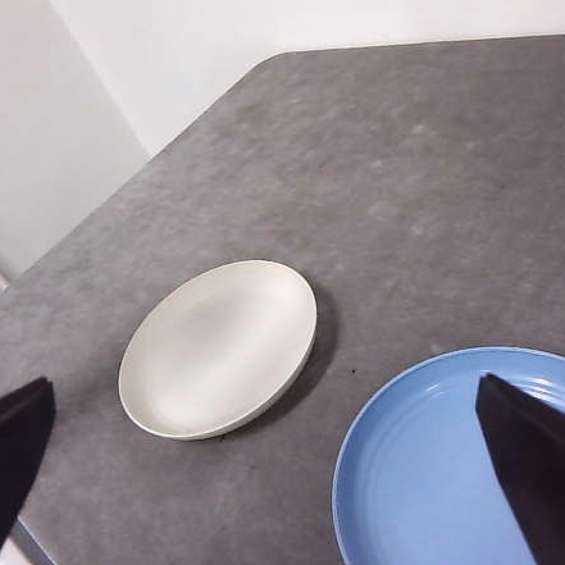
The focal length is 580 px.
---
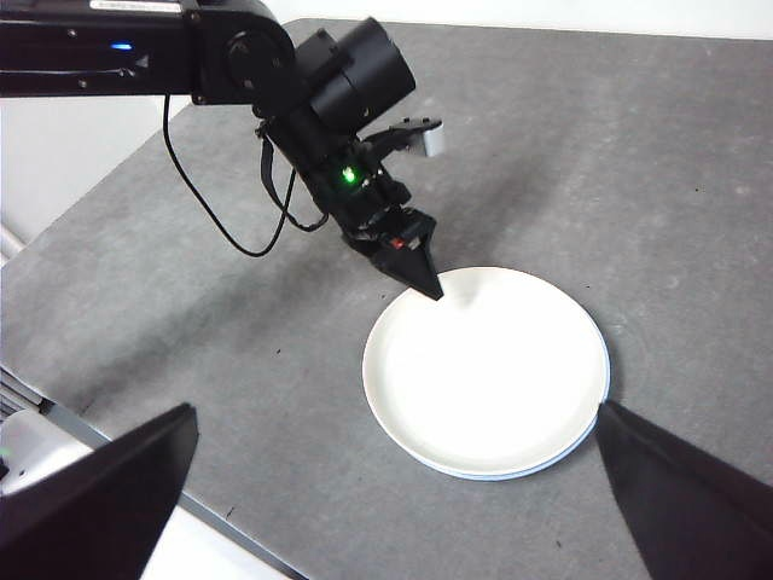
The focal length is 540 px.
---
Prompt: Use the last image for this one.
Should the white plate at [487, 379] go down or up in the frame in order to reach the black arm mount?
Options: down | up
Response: up

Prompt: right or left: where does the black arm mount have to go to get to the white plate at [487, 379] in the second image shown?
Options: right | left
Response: right

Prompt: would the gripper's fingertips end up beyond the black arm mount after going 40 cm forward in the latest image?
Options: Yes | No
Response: Yes

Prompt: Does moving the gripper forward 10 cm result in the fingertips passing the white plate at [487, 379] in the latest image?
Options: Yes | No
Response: No

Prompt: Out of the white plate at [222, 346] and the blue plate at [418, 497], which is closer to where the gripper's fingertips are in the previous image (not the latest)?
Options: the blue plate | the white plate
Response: the blue plate

